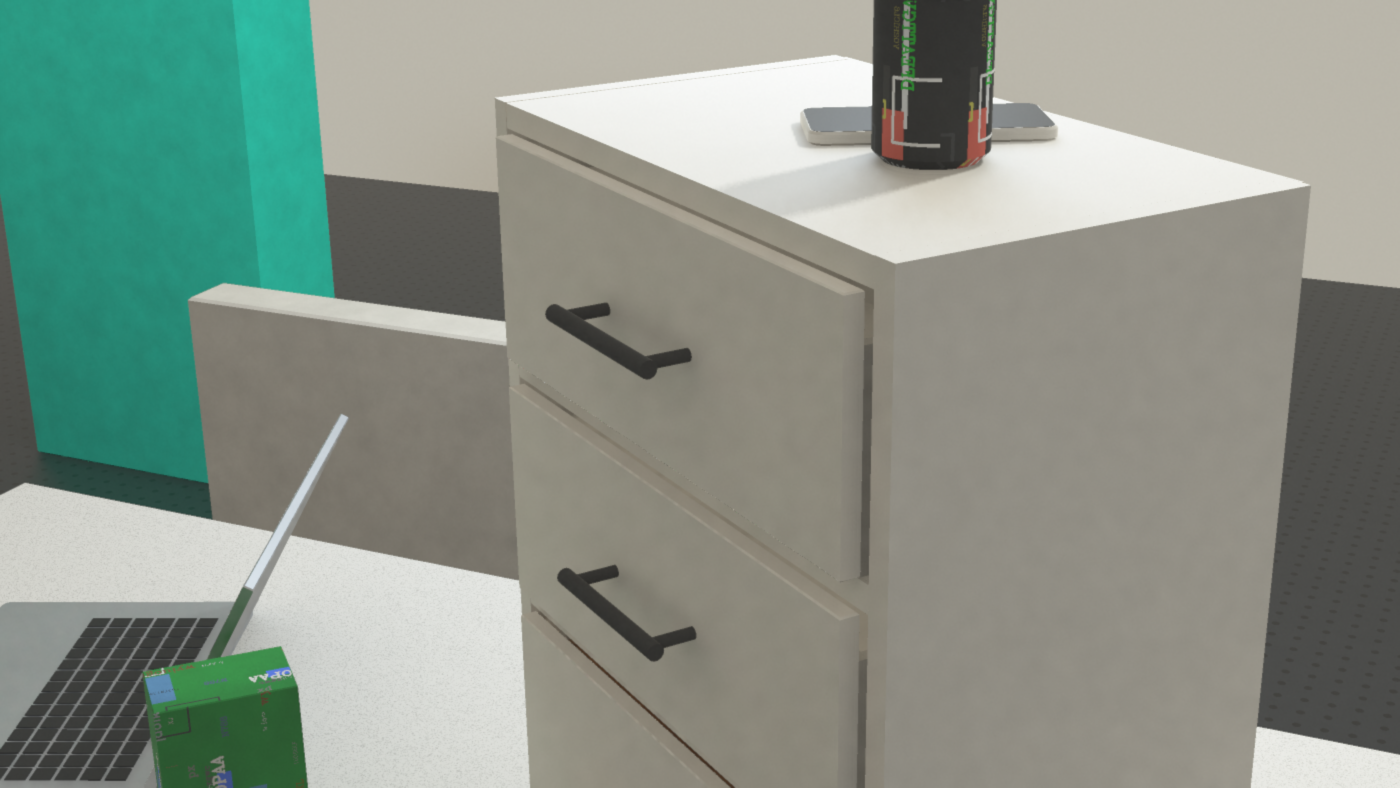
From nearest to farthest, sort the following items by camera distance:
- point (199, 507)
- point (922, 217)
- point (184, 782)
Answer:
point (922, 217), point (184, 782), point (199, 507)

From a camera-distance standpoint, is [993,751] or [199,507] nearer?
[993,751]

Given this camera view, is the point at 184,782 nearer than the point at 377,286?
Yes

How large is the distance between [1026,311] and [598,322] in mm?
304

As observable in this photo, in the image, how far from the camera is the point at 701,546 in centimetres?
106.9

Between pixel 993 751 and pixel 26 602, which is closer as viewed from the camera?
pixel 993 751

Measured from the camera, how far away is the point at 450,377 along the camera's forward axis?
2.523 metres

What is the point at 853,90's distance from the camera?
124.0 centimetres

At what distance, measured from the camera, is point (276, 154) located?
12.710ft

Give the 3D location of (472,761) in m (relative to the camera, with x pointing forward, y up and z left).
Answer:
(1.468, -0.283, 0.175)

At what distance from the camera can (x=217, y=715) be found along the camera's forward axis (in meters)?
1.253

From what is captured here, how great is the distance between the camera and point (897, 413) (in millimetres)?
898

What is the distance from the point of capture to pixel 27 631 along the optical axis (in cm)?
165.6

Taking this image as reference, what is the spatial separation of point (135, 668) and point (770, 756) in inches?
29.34

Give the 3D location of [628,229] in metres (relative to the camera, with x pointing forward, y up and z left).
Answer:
(1.074, 0.093, 0.040)

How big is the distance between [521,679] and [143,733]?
0.303m

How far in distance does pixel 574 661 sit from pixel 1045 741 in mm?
365

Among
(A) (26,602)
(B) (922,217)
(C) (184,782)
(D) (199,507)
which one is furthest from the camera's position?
(D) (199,507)

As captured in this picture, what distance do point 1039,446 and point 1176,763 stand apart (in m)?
0.244

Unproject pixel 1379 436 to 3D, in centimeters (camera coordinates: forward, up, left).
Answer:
(428.8, -9.5, -152.6)

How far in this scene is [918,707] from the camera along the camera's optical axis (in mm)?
963

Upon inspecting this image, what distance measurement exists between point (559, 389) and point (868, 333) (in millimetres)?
228

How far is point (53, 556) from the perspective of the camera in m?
1.827
